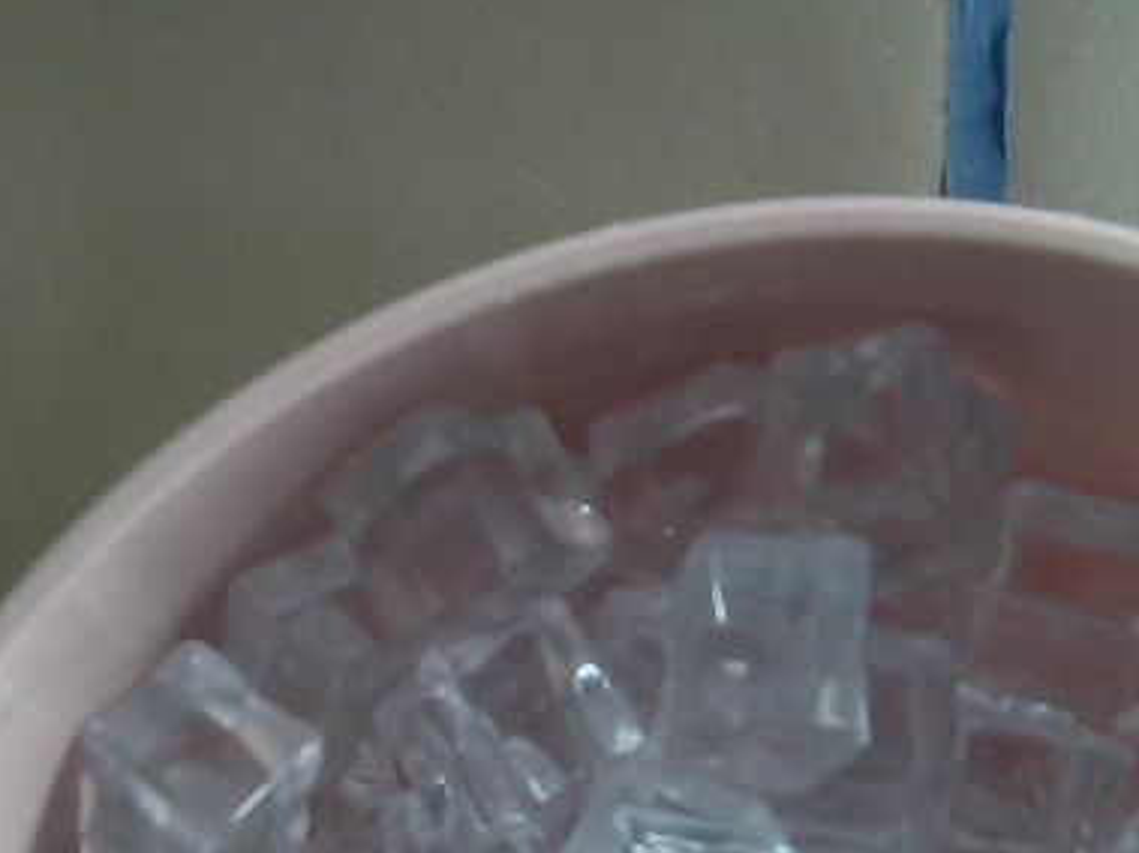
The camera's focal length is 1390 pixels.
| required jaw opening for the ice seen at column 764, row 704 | 22 mm |
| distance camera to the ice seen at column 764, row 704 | 157 mm |
